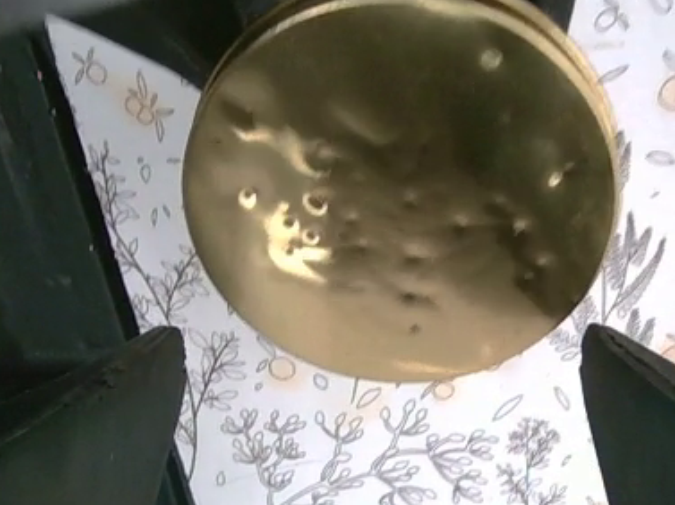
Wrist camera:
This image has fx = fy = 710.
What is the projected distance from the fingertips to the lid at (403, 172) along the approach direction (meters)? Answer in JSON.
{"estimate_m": 0.013}
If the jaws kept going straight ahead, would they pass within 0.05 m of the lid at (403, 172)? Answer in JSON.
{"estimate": true}
